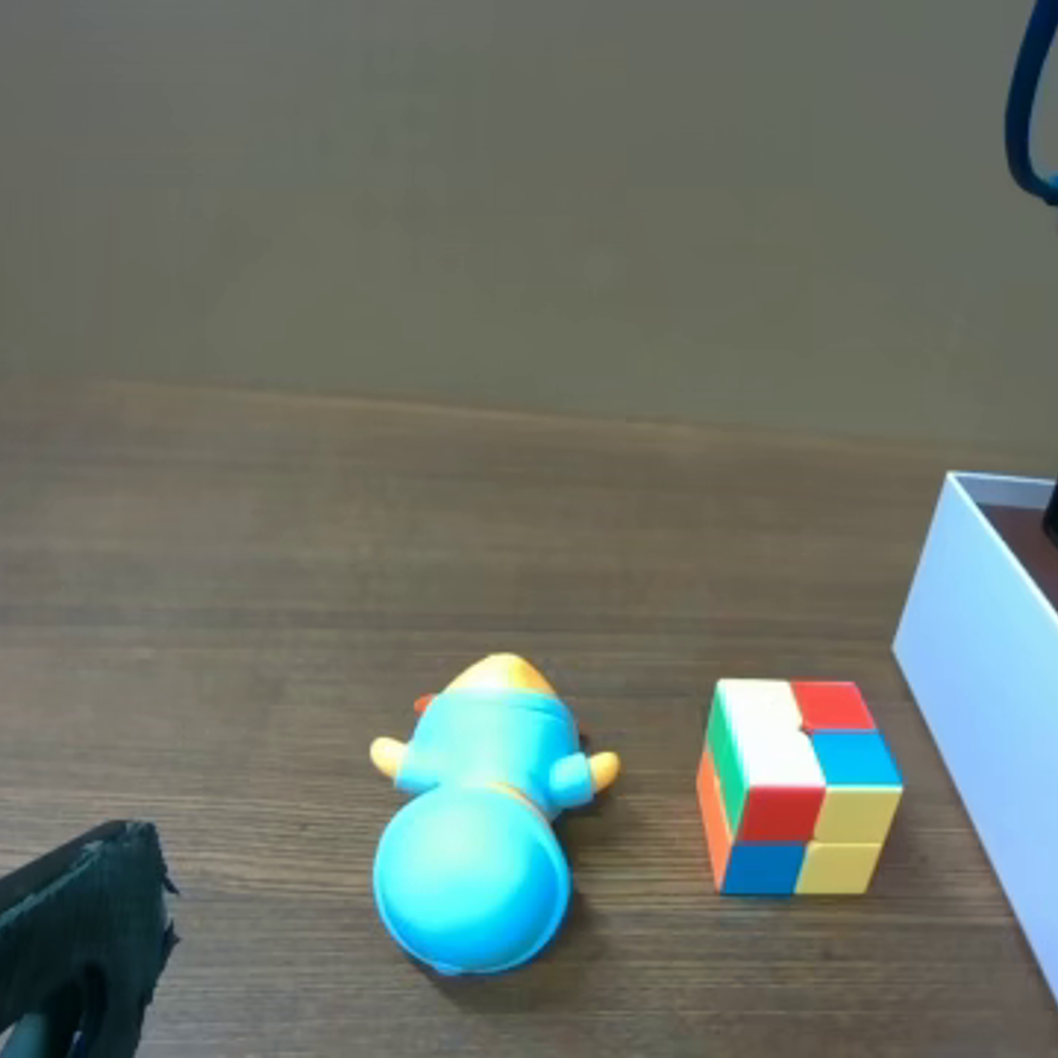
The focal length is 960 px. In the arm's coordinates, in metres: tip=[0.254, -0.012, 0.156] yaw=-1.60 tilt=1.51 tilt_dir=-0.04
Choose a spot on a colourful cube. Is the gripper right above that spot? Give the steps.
Colourful cube: at (797, 777)
Where the gripper would land: below the image
Gap right in the image ≈ 0.065 m
Gap up in the image ≈ 0.142 m
Image right, in the arm's axes = (cos(yaw), sin(yaw)) = (cos(-1.60), sin(-1.60)) = (-0.029, -1.000)
Image up, in the arm's axes = (-sin(yaw), cos(yaw)) = (1.000, -0.029)
Move = gap right × image right + gap up × image up = 0.065 × (-0.029, -1.000) + 0.142 × (1.000, -0.029) = (0.140, -0.069) m
Target = tip + move = (0.254, -0.012) + (0.140, -0.069) = (0.394, -0.081) m
Distance to move = √(0.140² + (-0.069)²) = 0.156 m
Lined up (within 0.02 m)? 0.156 ≥ 0.02, so no
